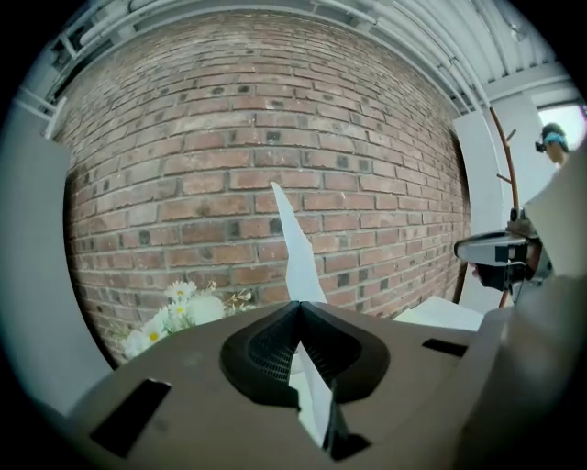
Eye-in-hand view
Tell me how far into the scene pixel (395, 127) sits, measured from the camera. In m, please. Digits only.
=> 0.410
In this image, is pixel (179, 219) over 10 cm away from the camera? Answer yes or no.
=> yes
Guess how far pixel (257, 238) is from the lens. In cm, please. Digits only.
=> 32.5
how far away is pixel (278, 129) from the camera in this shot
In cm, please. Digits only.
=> 31.3
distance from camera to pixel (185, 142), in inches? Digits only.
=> 10.2
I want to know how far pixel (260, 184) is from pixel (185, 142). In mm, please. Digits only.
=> 233
